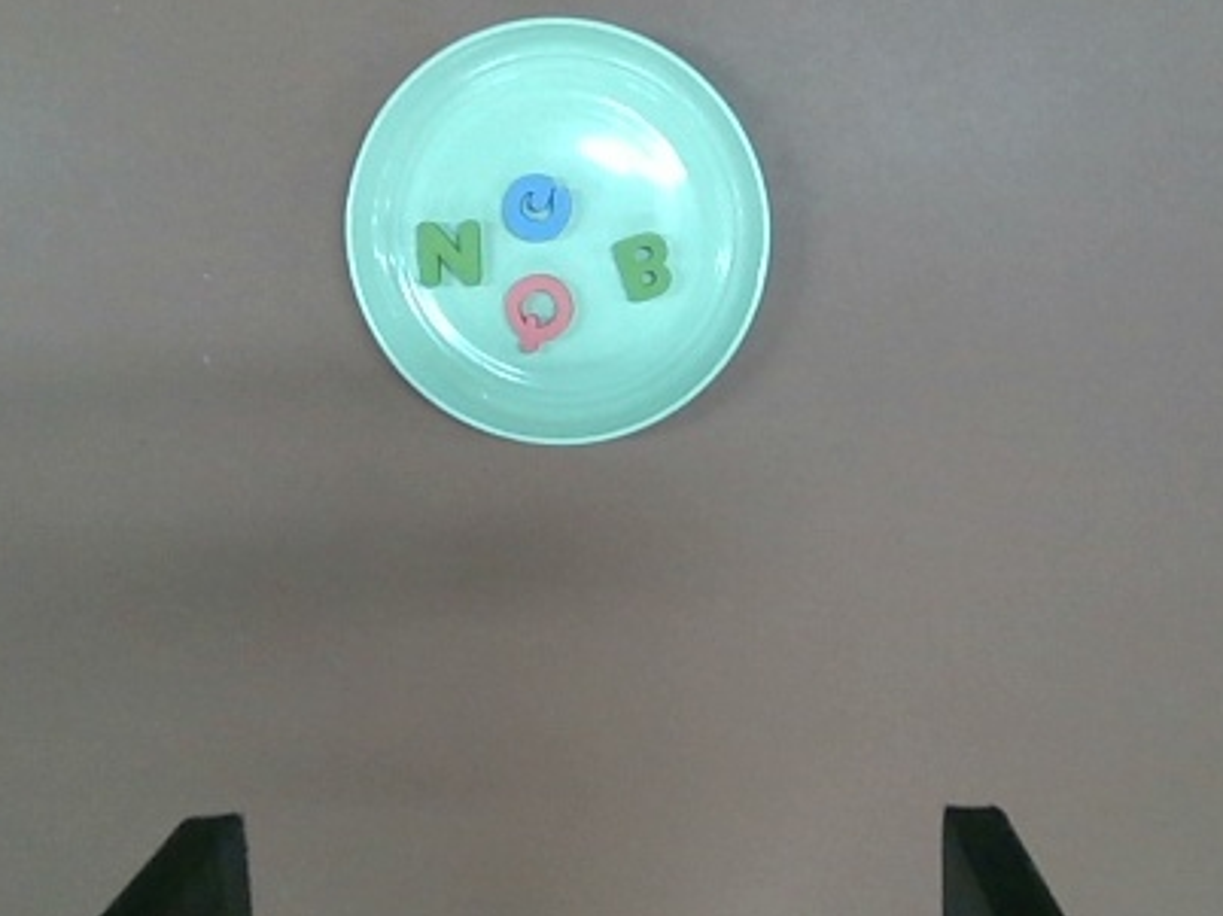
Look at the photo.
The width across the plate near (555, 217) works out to 19.8 centimeters.
